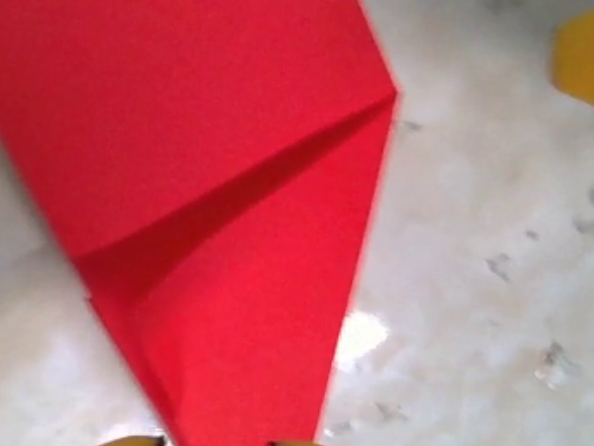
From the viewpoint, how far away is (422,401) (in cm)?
20.4

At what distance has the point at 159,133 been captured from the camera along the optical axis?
6.33 inches

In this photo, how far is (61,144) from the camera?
0.151m

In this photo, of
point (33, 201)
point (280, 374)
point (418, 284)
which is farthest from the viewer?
point (418, 284)

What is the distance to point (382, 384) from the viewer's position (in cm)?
19.8

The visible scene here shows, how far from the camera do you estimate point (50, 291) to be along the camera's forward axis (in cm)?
15.3

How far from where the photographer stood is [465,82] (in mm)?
206

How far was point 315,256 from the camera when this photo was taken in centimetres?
18.4

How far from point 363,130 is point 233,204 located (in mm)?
43

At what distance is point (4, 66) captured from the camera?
0.144 m

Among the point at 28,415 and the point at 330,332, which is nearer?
the point at 28,415

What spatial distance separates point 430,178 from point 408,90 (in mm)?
26

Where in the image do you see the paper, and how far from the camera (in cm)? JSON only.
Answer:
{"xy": [175, 99], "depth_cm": 16.2}

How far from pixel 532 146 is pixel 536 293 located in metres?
0.046

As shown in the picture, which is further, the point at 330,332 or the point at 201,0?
the point at 330,332

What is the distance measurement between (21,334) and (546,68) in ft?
0.566

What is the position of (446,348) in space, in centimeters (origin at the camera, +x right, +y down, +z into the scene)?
(4.4, 3.7, 20.7)

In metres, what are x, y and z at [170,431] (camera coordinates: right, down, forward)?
(-0.032, 0.052, 0.168)
